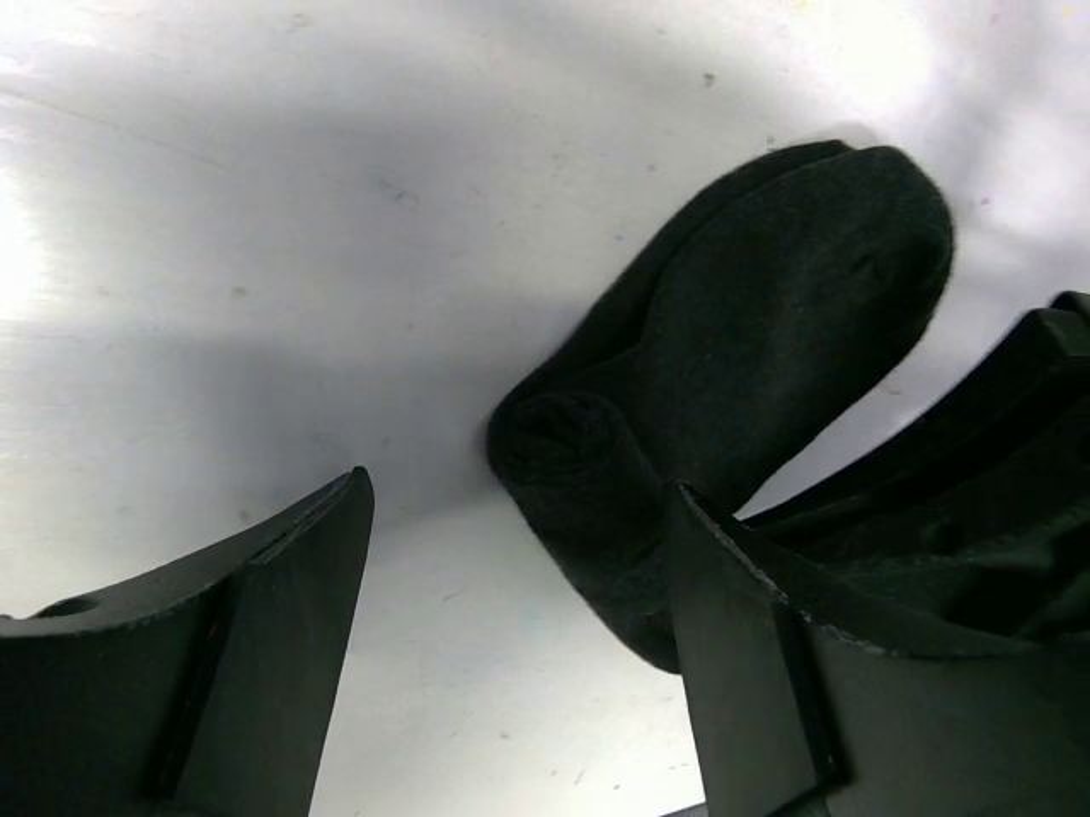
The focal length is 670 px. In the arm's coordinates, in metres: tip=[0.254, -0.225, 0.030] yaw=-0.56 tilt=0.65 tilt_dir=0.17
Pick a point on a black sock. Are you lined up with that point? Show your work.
Black sock: pixel (792, 281)
Spot straight below the gripper: (476, 449)
Offset right in the image ≈ 0.092 m
Offset up in the image ≈ 0.033 m
Image right, in the arm's axes = (cos(yaw), sin(yaw)) = (cos(-0.56), sin(-0.56)) = (0.847, -0.531)
Image up, in the arm's axes = (-sin(yaw), cos(yaw)) = (0.531, 0.847)
Move = offset right × image right + offset up × image up = 0.092 × (0.847, -0.531) + 0.033 × (0.531, 0.847) = (0.095, -0.021) m
New position = tip + move = (0.254, -0.225) + (0.095, -0.021) = (0.349, -0.246) m
Length of the move = √(0.095² + (-0.021)²) = 0.097 m
Lined up (within 0.02 m)? 0.097 ≥ 0.02, so no
